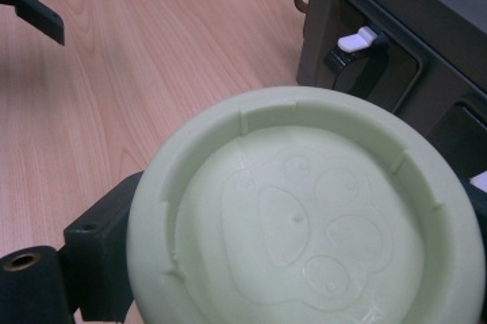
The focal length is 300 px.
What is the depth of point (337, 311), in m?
0.06
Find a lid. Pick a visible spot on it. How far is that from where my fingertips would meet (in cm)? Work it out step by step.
Where the fingertips would meet: at (285, 178), depth ≈ 11.2 cm
Lid: at (303, 224), depth ≈ 7.0 cm
Ahead = object depth − fingertip depth = 7.0 − 11.2 = -4.2 cm
Right of the fingertips ≈ 0.1 cm
Down from the fingertips ≈ 0.9 cm
Distance = √(ahead² + right² + down²) = √((-4.2)² + 0.1² + 0.9²) = 4.3 cm
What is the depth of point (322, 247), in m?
0.07
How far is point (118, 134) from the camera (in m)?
0.26
